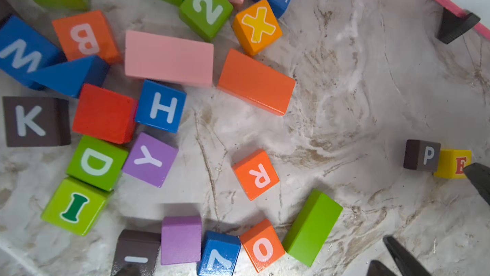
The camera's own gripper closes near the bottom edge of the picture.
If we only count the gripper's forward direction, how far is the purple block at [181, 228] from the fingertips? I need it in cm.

~6.7cm.

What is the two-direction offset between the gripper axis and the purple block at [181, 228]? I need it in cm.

5.5cm to the left and 4.6cm down.

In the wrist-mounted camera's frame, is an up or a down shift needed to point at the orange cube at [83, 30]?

Up.

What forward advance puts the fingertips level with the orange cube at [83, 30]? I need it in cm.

~10.3cm.

